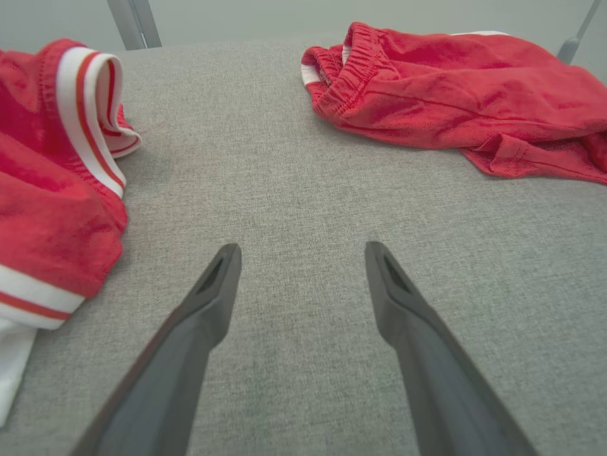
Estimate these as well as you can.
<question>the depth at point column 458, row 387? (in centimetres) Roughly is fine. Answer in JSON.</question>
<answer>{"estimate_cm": 6}</answer>
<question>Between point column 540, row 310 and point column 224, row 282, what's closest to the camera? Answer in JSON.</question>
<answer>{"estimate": "point column 224, row 282"}</answer>
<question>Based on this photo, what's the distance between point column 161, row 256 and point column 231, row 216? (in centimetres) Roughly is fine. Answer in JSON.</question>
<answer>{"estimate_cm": 4}</answer>
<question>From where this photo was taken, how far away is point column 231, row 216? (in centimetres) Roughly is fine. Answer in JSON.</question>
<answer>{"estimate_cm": 17}</answer>
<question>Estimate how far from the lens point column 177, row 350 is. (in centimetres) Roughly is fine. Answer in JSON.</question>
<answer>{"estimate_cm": 7}</answer>
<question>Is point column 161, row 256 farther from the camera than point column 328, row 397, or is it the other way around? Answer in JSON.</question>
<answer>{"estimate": "point column 161, row 256"}</answer>
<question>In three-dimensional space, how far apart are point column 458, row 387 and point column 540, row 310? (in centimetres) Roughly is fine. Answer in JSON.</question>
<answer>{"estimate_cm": 11}</answer>
